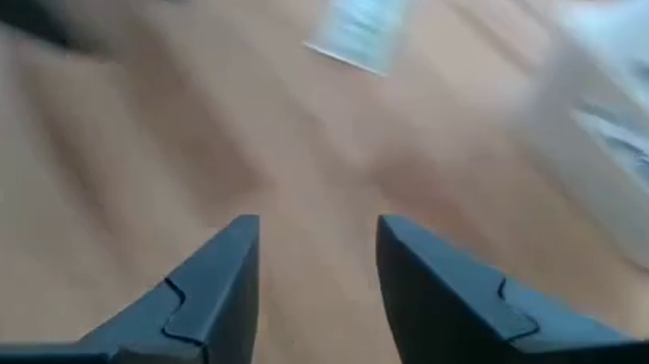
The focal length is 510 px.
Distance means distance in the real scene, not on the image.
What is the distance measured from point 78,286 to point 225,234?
6.33 inches

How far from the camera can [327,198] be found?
0.264 metres

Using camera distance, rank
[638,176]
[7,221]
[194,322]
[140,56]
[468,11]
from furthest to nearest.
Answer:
[468,11] → [140,56] → [638,176] → [7,221] → [194,322]

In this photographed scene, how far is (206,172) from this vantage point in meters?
0.257

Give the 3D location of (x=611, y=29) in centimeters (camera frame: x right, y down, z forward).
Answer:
(17.3, -9.3, 31.7)

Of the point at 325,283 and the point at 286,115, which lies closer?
the point at 325,283

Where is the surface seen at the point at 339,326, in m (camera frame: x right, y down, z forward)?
(0.006, 0.066, 0.238)

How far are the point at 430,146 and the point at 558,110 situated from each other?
0.067 meters

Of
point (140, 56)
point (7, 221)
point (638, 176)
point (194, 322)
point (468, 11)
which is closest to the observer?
point (194, 322)

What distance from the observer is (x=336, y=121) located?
0.940 ft

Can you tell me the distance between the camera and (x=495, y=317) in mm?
67

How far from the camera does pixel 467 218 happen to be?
27.7 centimetres

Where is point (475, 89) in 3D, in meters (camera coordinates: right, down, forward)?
(0.091, -0.057, 0.317)

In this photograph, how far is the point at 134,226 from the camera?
0.776 feet

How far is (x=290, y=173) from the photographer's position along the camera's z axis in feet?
0.873

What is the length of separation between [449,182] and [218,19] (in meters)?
0.165

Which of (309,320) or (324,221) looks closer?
(309,320)

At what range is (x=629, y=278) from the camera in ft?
0.920

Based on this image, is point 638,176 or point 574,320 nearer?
point 574,320

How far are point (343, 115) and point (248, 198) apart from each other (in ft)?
0.246

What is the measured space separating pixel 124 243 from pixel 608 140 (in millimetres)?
230

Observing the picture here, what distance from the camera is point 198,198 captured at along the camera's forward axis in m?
0.249

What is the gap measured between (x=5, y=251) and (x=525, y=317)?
0.745 feet
